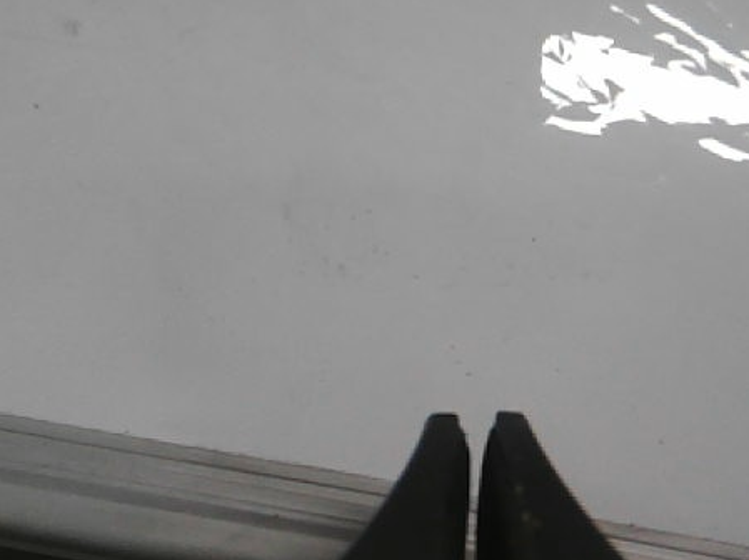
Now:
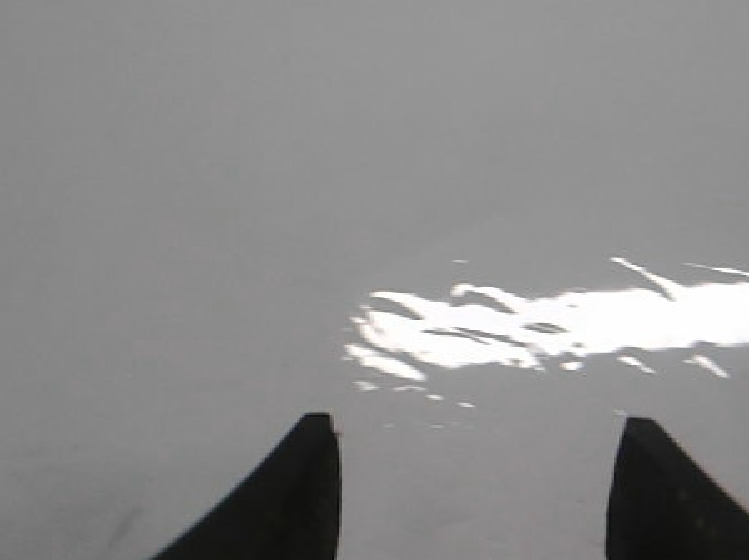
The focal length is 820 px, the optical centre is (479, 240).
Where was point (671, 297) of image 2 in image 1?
out of view
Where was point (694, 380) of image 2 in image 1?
out of view
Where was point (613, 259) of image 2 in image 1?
out of view
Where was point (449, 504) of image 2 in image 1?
out of view
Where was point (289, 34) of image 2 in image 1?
out of view
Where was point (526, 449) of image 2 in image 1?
out of view
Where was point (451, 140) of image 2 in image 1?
out of view
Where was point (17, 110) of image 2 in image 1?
out of view
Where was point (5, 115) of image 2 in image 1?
out of view
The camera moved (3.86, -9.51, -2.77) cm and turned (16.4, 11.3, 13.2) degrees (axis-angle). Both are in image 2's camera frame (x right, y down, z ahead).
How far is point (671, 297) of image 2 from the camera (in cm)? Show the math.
Same point in image 1: out of view, so can't triangulate
Depth by eye ≈ 27.5 cm
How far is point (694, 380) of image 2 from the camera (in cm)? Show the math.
Same point in image 1: out of view, so can't triangulate
Depth by eye ≈ 26.4 cm
